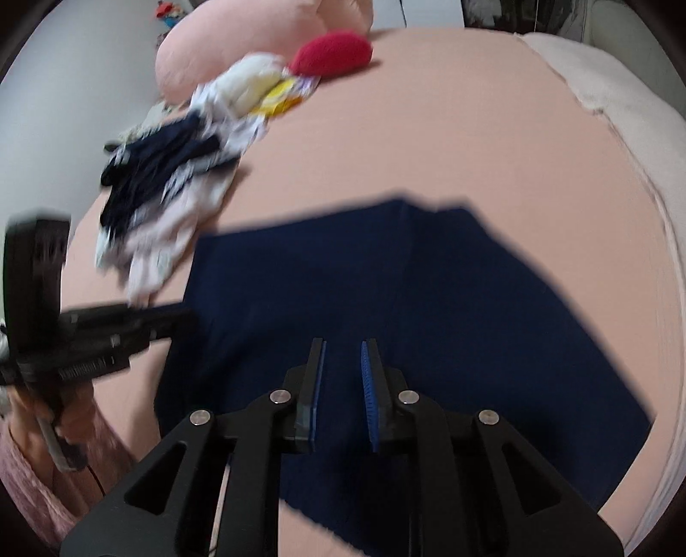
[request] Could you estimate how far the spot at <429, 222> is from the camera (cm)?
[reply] Roughly 17.8 centimetres.
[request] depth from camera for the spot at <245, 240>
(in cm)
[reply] About 22.0 centimetres from the camera.
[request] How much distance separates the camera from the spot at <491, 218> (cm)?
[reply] The depth is 16.7 centimetres.
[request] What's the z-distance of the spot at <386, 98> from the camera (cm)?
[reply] Its depth is about 28.1 centimetres.
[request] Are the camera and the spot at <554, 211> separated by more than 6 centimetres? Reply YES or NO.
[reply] YES.
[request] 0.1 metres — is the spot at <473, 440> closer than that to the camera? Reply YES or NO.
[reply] YES.
